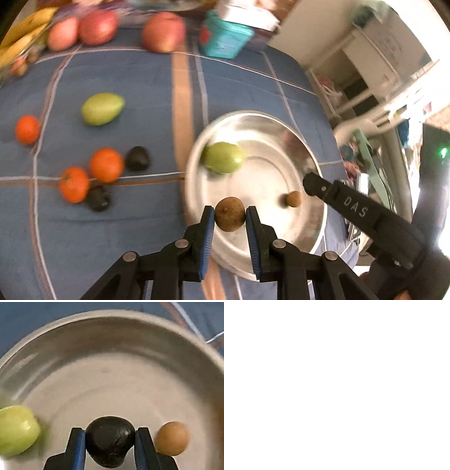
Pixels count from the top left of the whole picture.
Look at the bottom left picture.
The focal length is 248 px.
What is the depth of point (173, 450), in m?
0.173
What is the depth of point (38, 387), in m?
0.220
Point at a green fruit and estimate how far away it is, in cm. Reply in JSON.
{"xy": [10, 430], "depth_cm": 17.6}
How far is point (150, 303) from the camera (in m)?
0.245
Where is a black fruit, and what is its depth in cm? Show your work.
Position in the image: (110, 446)
Opposite edges: (94, 461), (121, 418)
Span in pixels = √((121 - 94)² + (461 - 418)²) = 51 px
Actual span ≈ 2.6 cm
Depth = focal length · actual span / span in pixels = 248 · 2.6 / 51 = 12.6 cm
